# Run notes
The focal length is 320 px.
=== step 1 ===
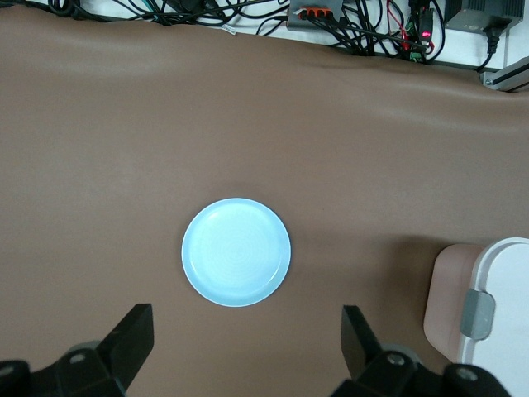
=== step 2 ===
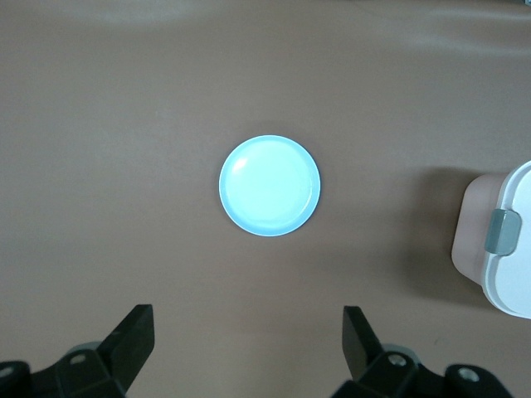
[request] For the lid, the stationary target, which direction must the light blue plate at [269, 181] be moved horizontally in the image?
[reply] Right
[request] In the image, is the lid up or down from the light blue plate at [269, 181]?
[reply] Down
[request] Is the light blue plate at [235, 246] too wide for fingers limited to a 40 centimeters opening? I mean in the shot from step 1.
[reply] No
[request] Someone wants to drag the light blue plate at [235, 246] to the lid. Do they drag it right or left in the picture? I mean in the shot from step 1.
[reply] Right
